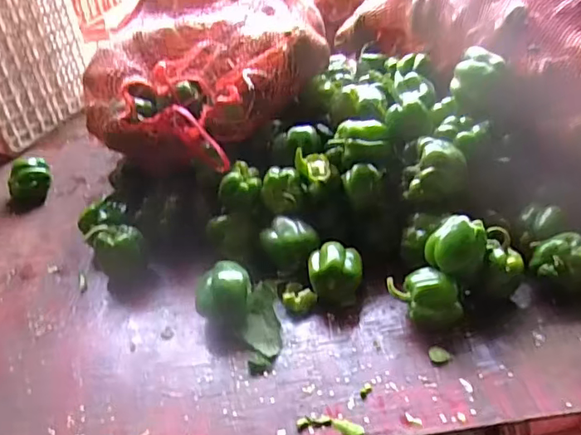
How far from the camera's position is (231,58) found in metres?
0.901

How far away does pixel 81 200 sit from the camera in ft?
3.497

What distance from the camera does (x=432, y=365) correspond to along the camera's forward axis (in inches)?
26.22

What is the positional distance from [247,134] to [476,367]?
0.493 metres

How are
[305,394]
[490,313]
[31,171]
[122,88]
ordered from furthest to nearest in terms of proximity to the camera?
[31,171], [122,88], [490,313], [305,394]

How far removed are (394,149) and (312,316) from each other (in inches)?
10.92

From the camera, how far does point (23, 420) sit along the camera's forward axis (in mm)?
662

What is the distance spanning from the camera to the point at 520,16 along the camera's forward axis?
838mm

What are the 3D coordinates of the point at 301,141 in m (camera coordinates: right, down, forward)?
(0.018, -0.119, 0.852)

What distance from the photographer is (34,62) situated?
124.5cm

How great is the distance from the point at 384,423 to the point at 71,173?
2.761 ft

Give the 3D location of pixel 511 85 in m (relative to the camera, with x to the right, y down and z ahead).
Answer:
(0.336, -0.200, 0.823)

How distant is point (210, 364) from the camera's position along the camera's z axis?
702 millimetres

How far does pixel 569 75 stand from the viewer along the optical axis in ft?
2.567

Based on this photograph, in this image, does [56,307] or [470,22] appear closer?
[56,307]

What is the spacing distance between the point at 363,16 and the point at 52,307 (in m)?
0.838

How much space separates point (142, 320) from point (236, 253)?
16.8 centimetres

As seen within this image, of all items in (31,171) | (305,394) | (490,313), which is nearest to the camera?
(305,394)

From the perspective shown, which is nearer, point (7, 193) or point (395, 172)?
point (395, 172)

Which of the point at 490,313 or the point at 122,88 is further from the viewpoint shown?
the point at 122,88

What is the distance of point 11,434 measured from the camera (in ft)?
2.120

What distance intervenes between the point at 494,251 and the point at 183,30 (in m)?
0.624

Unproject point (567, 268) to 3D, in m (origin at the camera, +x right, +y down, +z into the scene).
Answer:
(0.361, 0.067, 0.707)
